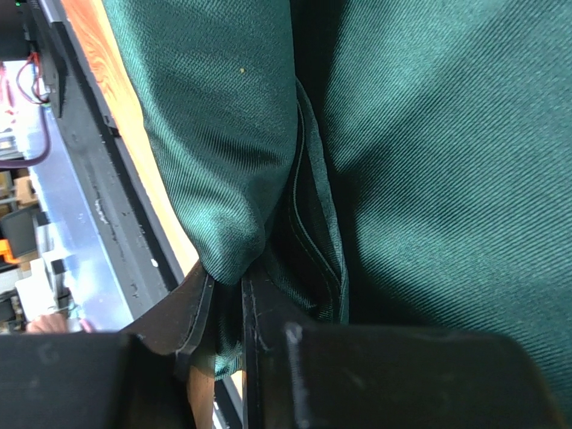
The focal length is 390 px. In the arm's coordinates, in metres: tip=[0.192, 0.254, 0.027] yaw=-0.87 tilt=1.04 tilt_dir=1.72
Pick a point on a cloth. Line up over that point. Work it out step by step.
Cloth: pixel (382, 133)
Spot straight below the gripper: (263, 247)
Error right in the picture ≈ 0.049 m
Error up in the picture ≈ 0.055 m
Picture right, in the arm's axes = (cos(yaw), sin(yaw)) = (cos(-0.87), sin(-0.87)) = (0.645, -0.764)
Picture up, in the arm's axes = (-sin(yaw), cos(yaw)) = (0.764, 0.645)
Move = error right × picture right + error up × picture up = 0.049 × (0.645, -0.764) + 0.055 × (0.764, 0.645) = (0.074, -0.002) m
Target = tip + move = (0.192, 0.254) + (0.074, -0.002) = (0.266, 0.252) m
Length of the move = √(0.074² + (-0.002)²) = 0.074 m
Already lined up (within 0.02 m)? 0.074 ≥ 0.02, so no
